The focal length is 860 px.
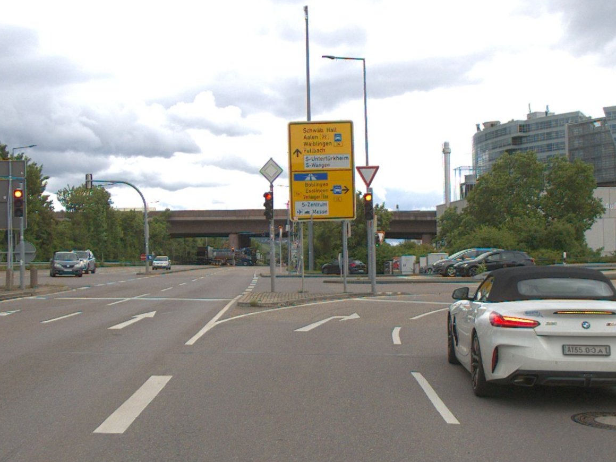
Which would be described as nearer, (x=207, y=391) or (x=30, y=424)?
(x=30, y=424)

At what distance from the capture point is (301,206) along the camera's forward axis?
29361mm

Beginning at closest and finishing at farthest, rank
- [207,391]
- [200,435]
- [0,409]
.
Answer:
1. [200,435]
2. [0,409]
3. [207,391]

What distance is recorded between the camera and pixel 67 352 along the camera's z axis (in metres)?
11.8

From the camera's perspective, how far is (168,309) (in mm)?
21404

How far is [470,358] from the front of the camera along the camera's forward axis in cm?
991

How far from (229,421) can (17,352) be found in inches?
220

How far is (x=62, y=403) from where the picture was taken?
8.20 metres

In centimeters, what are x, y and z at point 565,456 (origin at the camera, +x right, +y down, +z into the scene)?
(198, 165, 662)

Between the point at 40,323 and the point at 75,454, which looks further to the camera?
the point at 40,323

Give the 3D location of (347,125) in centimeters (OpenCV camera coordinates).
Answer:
(133, -345, 2962)

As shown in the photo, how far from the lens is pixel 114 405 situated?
26.5 feet

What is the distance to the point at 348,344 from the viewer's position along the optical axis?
1336 centimetres

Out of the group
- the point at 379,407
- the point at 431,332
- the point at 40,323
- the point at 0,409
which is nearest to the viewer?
the point at 0,409

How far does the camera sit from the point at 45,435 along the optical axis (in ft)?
22.2

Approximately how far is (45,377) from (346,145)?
20807 millimetres

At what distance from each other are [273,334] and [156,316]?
4587 mm

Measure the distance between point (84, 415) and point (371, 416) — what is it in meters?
2.58

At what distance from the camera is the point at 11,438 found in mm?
6681

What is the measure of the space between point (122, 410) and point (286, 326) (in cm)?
882

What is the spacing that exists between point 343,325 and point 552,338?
9099mm

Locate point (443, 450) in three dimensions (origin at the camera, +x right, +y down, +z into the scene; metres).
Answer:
(1.02, 1.57, 6.46)

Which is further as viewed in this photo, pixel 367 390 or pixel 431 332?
pixel 431 332
